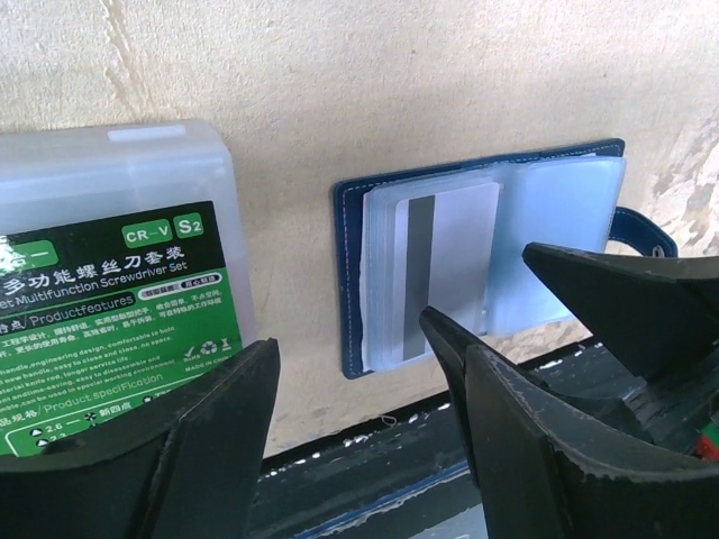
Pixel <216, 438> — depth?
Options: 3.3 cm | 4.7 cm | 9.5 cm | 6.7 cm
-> 9.5 cm
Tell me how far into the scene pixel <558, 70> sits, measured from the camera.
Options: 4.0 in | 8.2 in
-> 8.2 in
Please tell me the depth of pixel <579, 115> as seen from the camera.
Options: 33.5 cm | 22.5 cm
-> 22.5 cm
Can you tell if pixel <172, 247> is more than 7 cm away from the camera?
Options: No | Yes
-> Yes
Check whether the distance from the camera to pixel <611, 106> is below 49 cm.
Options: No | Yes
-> Yes
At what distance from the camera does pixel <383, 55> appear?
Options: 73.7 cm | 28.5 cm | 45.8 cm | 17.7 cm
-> 17.7 cm
